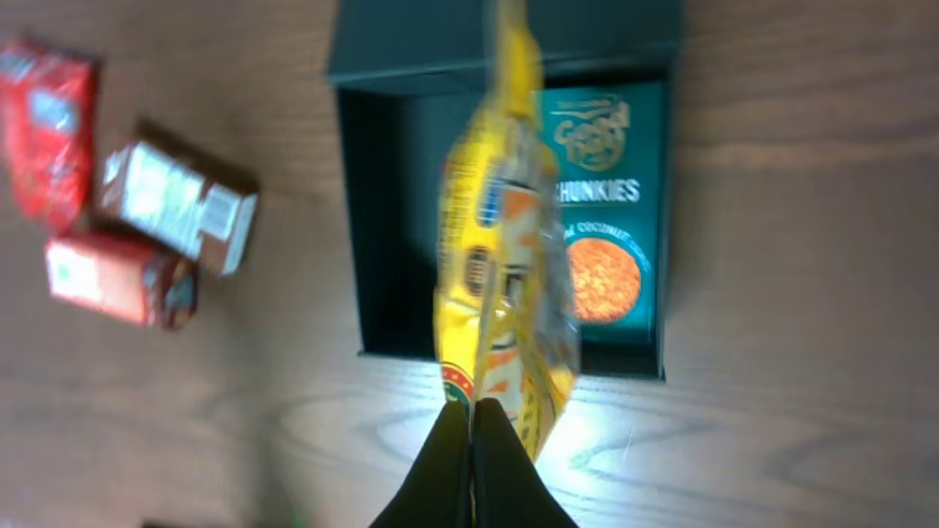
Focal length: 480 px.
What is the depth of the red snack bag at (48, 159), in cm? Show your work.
Actual span ≈ 17.2 cm
Endpoints: (48, 50), (48, 226)
Apparent span = 226 - 50 = 176 px
Distance from the camera = focal length * actual span / apparent span = 480 * 17.2 / 176 = 46.9 cm
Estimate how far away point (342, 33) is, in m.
0.291
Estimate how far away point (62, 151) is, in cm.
44.8
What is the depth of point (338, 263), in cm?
41.3
